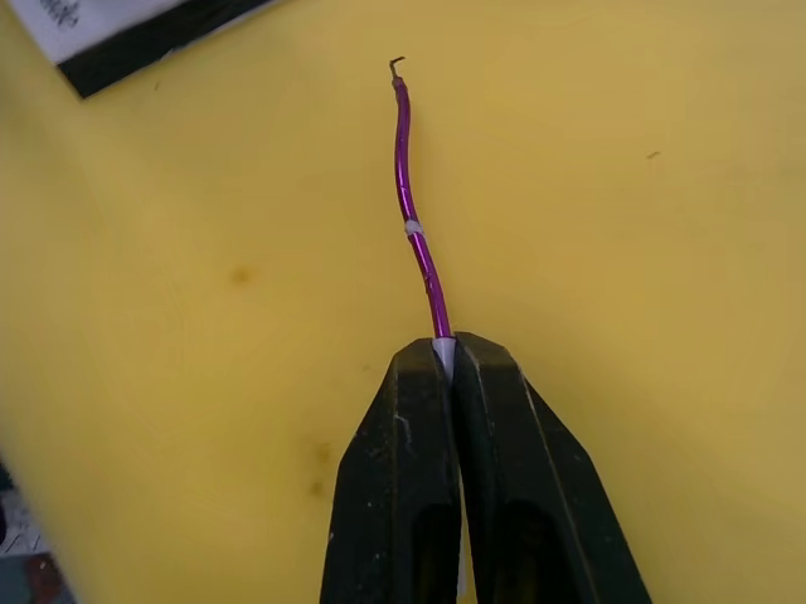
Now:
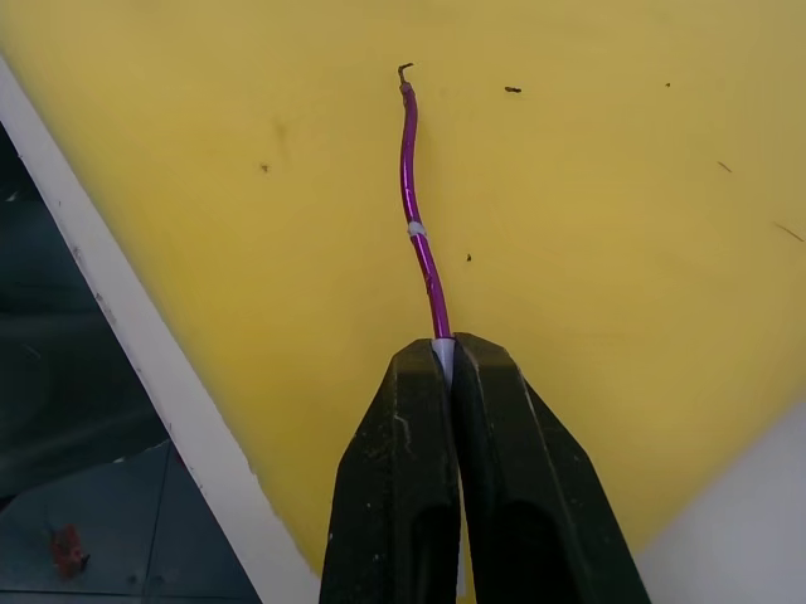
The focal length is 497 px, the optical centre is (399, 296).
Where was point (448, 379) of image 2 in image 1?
on the gripper
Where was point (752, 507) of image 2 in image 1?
out of view
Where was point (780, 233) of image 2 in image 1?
out of view
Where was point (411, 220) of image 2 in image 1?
moved
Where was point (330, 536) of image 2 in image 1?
on the gripper
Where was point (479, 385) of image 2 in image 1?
on the gripper
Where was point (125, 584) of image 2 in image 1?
out of view
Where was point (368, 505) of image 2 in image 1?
on the gripper
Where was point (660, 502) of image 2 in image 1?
out of view
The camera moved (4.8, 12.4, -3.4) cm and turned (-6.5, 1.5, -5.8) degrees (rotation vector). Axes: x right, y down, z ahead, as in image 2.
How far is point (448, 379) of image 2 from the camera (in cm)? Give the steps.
Match in image 1: it moves with the camera, so can't triangulate
Estimated depth ~ 8.5 cm
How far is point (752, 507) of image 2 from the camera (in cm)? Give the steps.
Match in image 1: out of view, so can't triangulate
Estimated depth ~ 11.1 cm
